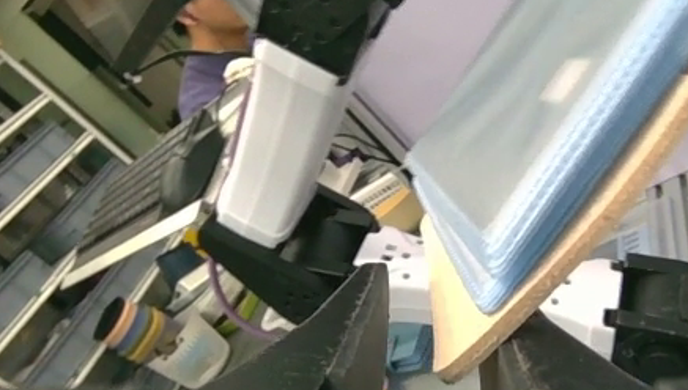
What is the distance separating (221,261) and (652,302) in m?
0.304

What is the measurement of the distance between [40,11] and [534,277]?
4.775 m

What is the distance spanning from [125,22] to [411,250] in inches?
15.68

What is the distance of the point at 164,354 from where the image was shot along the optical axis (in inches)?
141.31

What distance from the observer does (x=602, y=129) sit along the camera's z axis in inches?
3.95

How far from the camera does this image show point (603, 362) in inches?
3.37

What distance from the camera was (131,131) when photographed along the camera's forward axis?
14.628 ft

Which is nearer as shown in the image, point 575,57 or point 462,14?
point 575,57

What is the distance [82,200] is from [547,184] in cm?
437.3

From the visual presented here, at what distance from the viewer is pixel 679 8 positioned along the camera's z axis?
0.314 ft

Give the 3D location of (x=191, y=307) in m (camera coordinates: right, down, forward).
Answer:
(-0.814, 0.617, 3.886)

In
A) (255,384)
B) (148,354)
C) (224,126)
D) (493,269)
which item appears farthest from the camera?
(148,354)

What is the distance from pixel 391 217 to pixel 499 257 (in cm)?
75.6

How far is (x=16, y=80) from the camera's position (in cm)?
421.4

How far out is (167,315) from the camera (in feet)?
12.489

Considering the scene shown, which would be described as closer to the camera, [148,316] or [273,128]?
[273,128]

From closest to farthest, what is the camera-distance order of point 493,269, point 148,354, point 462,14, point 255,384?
point 255,384 → point 493,269 → point 462,14 → point 148,354

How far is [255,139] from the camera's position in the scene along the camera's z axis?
0.434 m

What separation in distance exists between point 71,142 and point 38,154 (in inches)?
8.08

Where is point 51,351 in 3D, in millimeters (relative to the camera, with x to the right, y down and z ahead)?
(-1456, 793, 3673)

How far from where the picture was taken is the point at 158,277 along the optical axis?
3.955 m

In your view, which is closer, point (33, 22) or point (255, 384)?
point (255, 384)

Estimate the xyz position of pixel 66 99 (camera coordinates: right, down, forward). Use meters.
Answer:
(-1.616, -0.566, 4.304)
